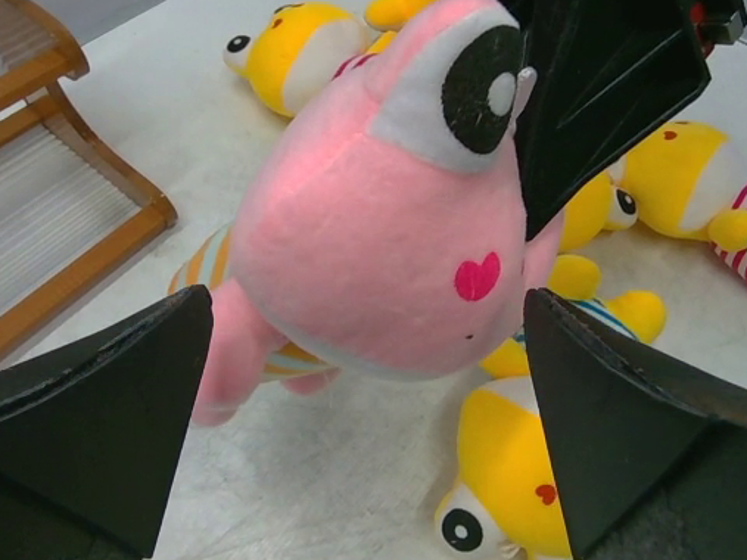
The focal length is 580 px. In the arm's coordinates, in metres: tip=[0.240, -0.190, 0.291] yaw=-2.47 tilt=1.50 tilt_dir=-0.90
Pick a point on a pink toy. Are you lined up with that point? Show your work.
Pink toy: pixel (380, 254)
Where the gripper would land, going straight down: (369, 298)
Gap right in the picture ≈ 0.002 m
Gap up in the picture ≈ 0.004 m
Picture right, in the arm's axes = (cos(yaw), sin(yaw)) = (cos(-2.47), sin(-2.47)) = (-0.783, -0.622)
Picture up, in the arm's axes = (-sin(yaw), cos(yaw)) = (0.622, -0.783)
Move = gap right × picture right + gap up × picture up = 0.002 × (-0.783, -0.622) + 0.004 × (0.622, -0.783) = (0.001, -0.004) m
New position = tip + move = (0.240, -0.190) + (0.001, -0.004) = (0.241, -0.194) m
Length of the move = √(0.001² + (-0.004)²) = 0.004 m
Lined up (within 0.02 m)? 0.004 < 0.02, so yes
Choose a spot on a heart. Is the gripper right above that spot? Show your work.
Heart: pixel (475, 280)
Where the gripper would land, going straight down: (369, 298)
Gap right in the picture ≈ 0.027 m
Gap up in the picture ≈ 0.005 m
Picture right, in the arm's axes = (cos(yaw), sin(yaw)) = (cos(-2.47), sin(-2.47)) = (-0.783, -0.622)
Picture up, in the arm's axes = (-sin(yaw), cos(yaw)) = (0.622, -0.783)
Move = gap right × picture right + gap up × picture up = 0.027 × (-0.783, -0.622) + 0.005 × (0.622, -0.783) = (-0.018, -0.021) m
New position = tip + move = (0.240, -0.190) + (-0.018, -0.021) = (0.222, -0.211) m
Length of the move = √((-0.018)² + (-0.021)²) = 0.028 m
Lined up (within 0.02 m)? 0.028 ≥ 0.02, so no
